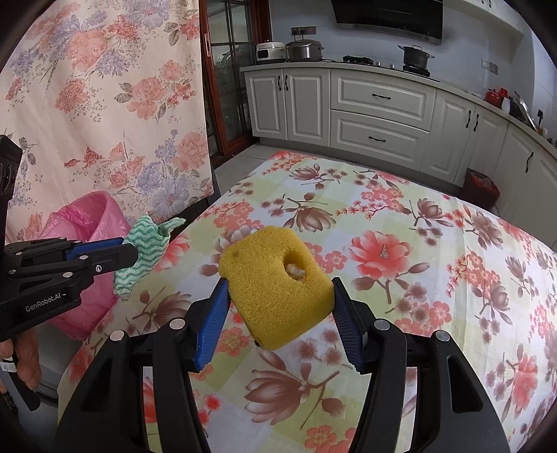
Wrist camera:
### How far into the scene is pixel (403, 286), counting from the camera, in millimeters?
196 mm

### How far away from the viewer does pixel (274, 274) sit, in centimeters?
11.5 cm

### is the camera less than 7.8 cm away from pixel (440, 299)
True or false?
false

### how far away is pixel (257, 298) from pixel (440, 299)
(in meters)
0.202 m

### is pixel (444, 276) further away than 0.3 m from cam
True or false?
false

